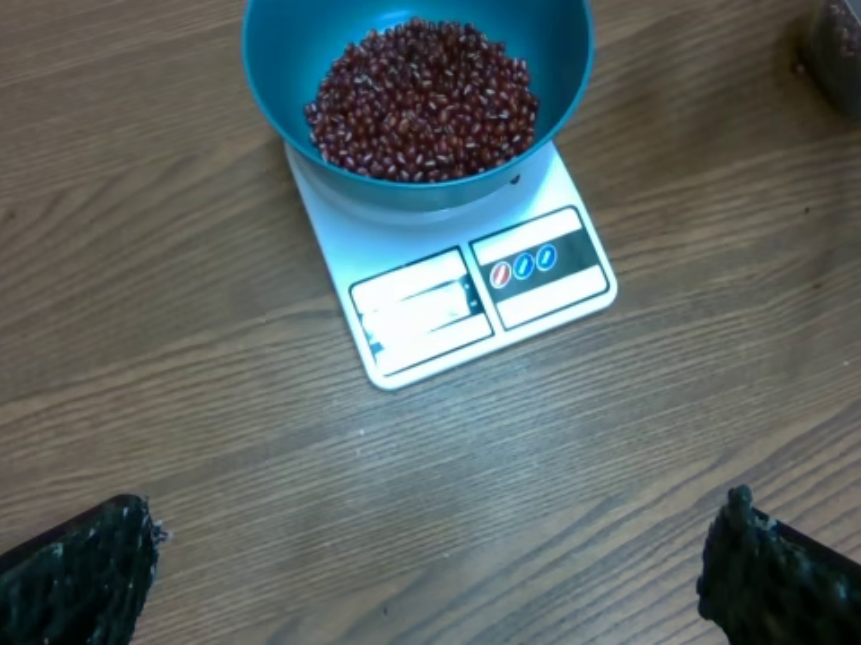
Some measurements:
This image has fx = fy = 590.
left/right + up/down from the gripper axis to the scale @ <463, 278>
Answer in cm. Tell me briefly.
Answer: You'd move 1.3 cm to the right and 5.0 cm down.
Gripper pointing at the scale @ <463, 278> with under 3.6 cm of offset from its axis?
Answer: no
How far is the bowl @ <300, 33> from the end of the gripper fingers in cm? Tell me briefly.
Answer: I estimate 29.7 cm.
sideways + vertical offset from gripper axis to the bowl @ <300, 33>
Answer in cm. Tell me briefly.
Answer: You'd move 7.5 cm to the left and 7.5 cm up.
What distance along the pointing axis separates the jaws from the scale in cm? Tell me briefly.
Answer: Around 23.7 cm to go.
